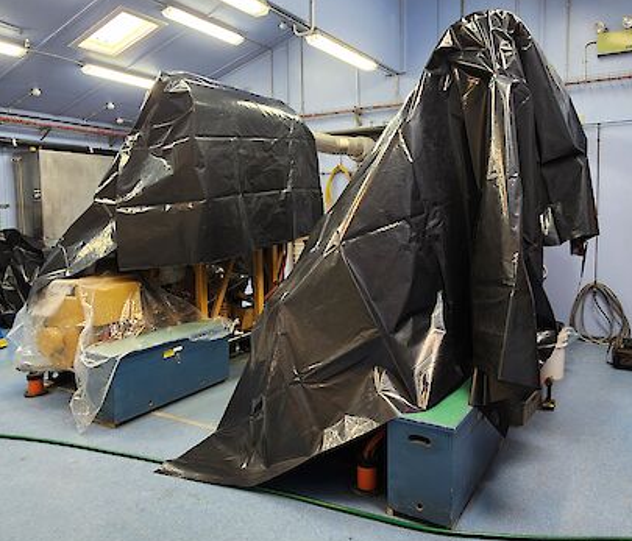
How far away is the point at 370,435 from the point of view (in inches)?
101

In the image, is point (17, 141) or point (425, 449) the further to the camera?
point (17, 141)

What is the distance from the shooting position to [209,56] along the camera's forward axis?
25.2 feet

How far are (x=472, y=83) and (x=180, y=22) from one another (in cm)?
480

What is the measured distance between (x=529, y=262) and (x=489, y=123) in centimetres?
67

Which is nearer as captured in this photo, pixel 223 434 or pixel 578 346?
pixel 223 434

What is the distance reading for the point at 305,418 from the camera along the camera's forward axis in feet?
7.86

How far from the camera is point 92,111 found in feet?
27.2

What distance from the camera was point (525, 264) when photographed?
7.00 feet

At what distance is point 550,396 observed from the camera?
3636mm

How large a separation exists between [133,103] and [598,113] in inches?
274

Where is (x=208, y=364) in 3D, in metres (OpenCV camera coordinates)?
(-0.82, 0.71, 4.00)

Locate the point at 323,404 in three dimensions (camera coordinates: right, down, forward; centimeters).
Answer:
(4, 61, 236)

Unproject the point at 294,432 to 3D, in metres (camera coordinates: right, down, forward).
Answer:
(-0.10, 0.75, 2.43)

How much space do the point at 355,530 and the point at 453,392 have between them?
2.42ft

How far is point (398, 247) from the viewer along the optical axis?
2.31 metres

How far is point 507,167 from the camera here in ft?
7.03

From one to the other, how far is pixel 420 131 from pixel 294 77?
598 centimetres

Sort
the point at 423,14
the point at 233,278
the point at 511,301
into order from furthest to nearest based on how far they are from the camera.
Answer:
the point at 423,14 > the point at 233,278 > the point at 511,301

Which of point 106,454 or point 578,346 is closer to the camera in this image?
point 106,454

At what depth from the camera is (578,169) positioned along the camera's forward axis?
257 cm

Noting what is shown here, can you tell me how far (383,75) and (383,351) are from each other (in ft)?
18.4

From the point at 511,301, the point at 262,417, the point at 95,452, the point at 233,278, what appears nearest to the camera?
the point at 511,301
